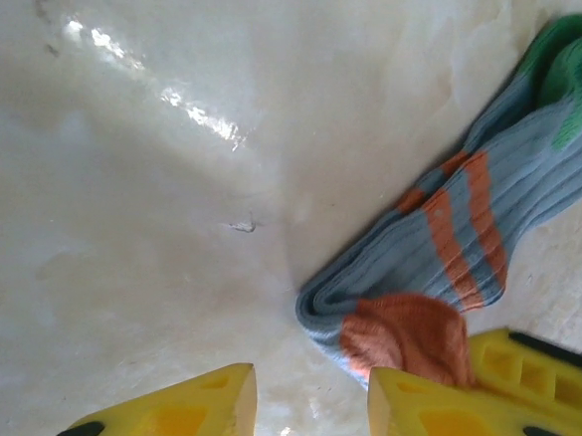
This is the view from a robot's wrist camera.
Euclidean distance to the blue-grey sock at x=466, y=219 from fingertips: 8.9cm
